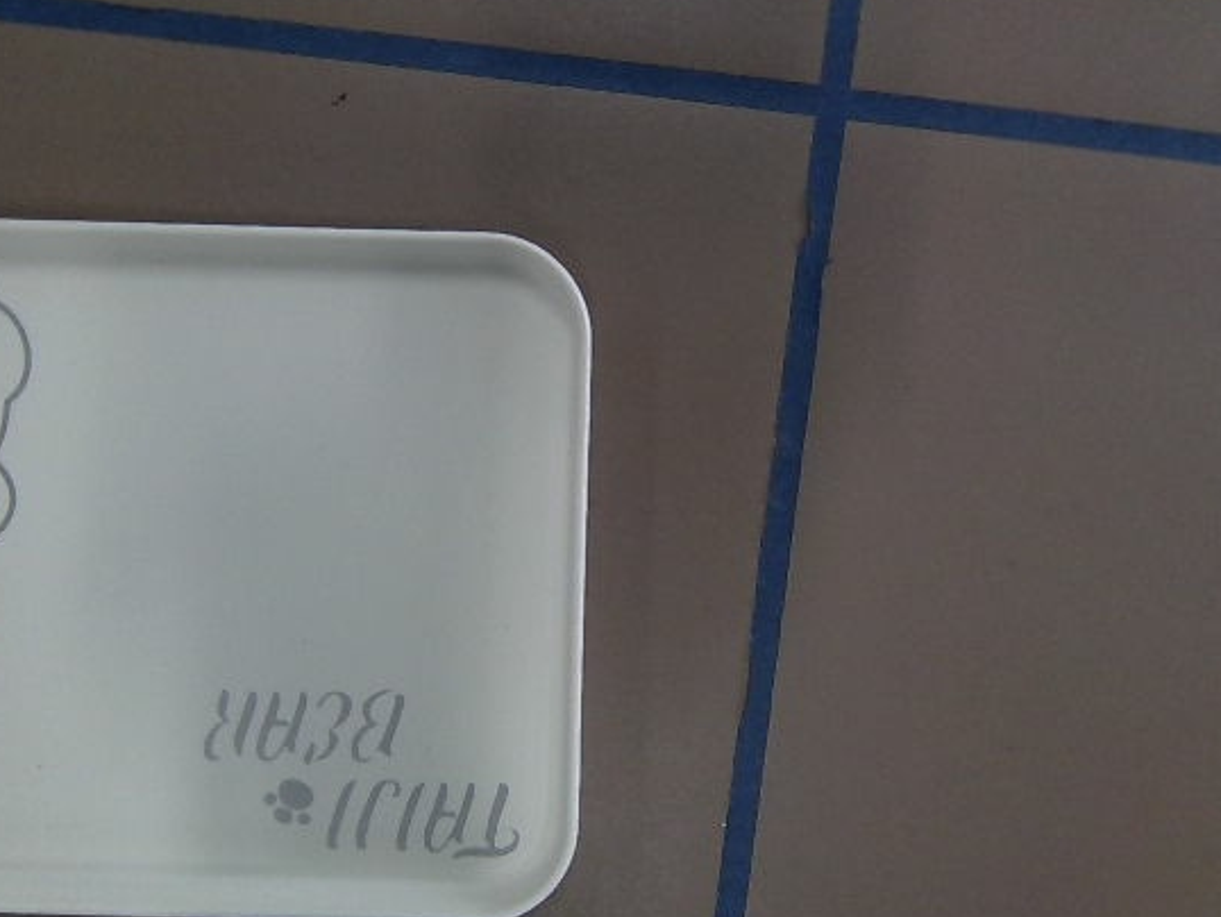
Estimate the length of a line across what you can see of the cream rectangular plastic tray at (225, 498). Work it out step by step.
Real span ≈ 22.6 cm
Opposite edges: (208, 916), (226, 228)
Span in the image = √((226 − 208)² + (916 − 228)²) = 688 px
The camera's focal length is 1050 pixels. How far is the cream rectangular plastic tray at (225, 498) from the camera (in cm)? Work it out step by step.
Depth = focal length × real span ÷ span in the image = 1050 × 22.6 ÷ 688 = 34.5 cm
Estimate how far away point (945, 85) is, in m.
0.344
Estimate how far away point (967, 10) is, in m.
0.343
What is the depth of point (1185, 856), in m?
0.358
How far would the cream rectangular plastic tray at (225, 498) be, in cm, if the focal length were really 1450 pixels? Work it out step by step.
Depth = focal length × real span ÷ span in the image = 1450 × 22.6 ÷ 688 = 47.6 cm
